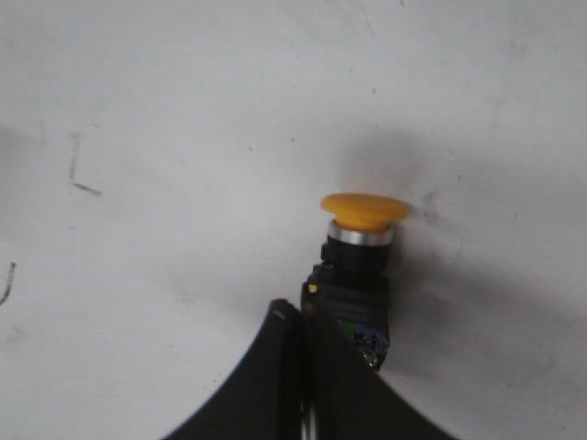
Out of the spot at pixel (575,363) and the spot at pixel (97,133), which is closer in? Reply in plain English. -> Weighing the spot at pixel (575,363) against the spot at pixel (97,133) for camera distance, the nearer is the spot at pixel (575,363).
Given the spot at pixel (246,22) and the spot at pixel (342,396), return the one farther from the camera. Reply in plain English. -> Between the spot at pixel (246,22) and the spot at pixel (342,396), the one lying at greater depth is the spot at pixel (246,22).
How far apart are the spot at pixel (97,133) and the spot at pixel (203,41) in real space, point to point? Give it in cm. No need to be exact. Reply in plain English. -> The spot at pixel (97,133) and the spot at pixel (203,41) are 7cm apart.
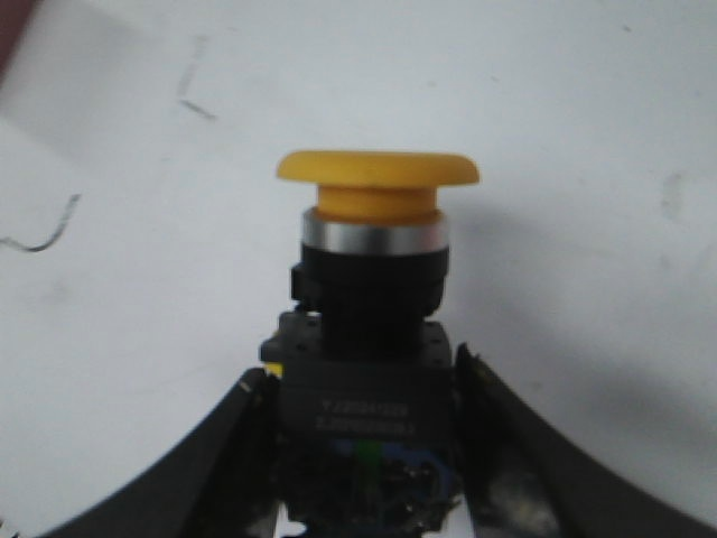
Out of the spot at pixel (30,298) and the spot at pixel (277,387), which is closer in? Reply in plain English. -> Weighing the spot at pixel (30,298) against the spot at pixel (277,387) for camera distance, the nearer is the spot at pixel (277,387).
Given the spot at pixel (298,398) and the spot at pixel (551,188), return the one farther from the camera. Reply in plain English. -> Between the spot at pixel (298,398) and the spot at pixel (551,188), the one lying at greater depth is the spot at pixel (551,188).
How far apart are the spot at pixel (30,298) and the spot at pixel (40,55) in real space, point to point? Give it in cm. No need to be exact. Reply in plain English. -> The spot at pixel (30,298) and the spot at pixel (40,55) are 11cm apart.
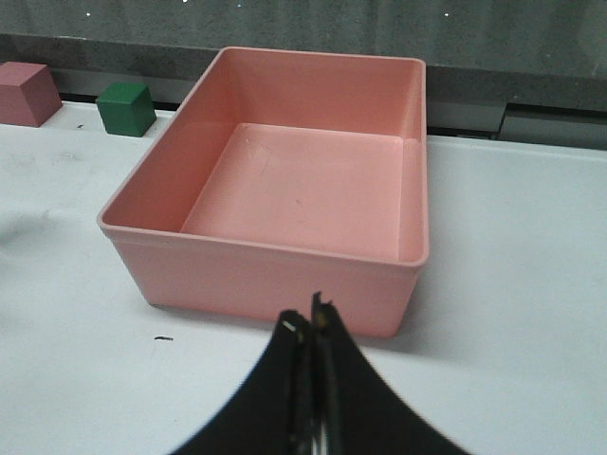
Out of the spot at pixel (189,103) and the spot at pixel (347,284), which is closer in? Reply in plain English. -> Weighing the spot at pixel (189,103) against the spot at pixel (347,284) for camera distance, the nearer is the spot at pixel (347,284).
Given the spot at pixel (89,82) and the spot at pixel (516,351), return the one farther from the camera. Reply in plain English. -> Between the spot at pixel (89,82) and the spot at pixel (516,351), the one lying at greater depth is the spot at pixel (89,82).
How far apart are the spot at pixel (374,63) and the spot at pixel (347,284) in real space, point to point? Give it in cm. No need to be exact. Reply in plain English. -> The spot at pixel (374,63) and the spot at pixel (347,284) are 30cm apart.
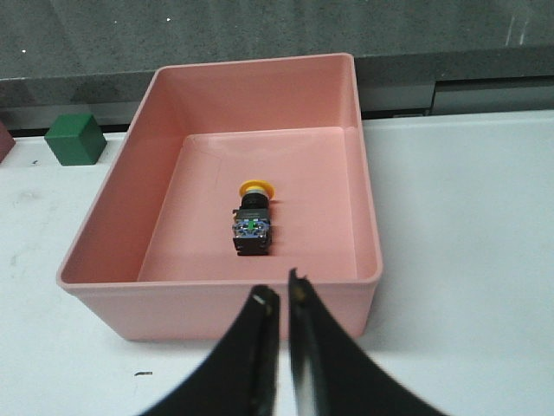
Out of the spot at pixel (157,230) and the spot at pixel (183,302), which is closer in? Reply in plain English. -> Weighing the spot at pixel (157,230) against the spot at pixel (183,302) for camera distance, the nearer is the spot at pixel (183,302).
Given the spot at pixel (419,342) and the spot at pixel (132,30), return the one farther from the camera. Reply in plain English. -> Between the spot at pixel (419,342) and the spot at pixel (132,30), the one lying at greater depth is the spot at pixel (132,30).
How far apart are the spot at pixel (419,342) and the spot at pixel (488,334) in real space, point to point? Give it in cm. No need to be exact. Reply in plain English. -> The spot at pixel (419,342) and the spot at pixel (488,334) are 6cm apart.
